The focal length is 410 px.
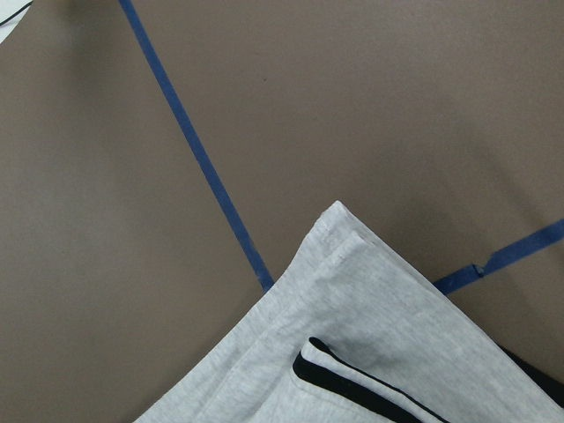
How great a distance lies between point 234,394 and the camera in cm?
29.0

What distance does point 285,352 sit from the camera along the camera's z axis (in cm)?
27.7

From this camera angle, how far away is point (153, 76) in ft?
1.104

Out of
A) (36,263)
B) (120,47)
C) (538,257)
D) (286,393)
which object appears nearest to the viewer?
(538,257)

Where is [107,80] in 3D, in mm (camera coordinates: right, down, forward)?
(-153, -113, 354)

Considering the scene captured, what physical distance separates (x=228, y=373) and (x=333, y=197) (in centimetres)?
14.5

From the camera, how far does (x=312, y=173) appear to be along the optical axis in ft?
0.926

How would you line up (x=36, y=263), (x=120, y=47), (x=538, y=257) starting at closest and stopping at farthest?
(x=538, y=257) < (x=120, y=47) < (x=36, y=263)

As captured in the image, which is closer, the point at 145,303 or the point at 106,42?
the point at 145,303

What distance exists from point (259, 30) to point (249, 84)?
0.040 meters

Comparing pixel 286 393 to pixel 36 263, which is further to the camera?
pixel 36 263

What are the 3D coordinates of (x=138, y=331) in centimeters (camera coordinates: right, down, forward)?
(-11.7, 9.8, 33.0)

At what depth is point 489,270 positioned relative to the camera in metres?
0.238

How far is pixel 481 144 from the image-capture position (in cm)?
24.2

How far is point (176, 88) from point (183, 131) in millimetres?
37

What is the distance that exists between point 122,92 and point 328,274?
0.777 feet

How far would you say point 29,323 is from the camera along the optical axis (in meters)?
0.375

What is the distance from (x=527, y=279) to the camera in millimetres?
230

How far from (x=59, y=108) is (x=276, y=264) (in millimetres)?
255

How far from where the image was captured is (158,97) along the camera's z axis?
33.4cm

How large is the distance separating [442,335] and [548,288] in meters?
0.063

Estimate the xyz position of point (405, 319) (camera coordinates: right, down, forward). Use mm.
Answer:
(72, 64, 240)
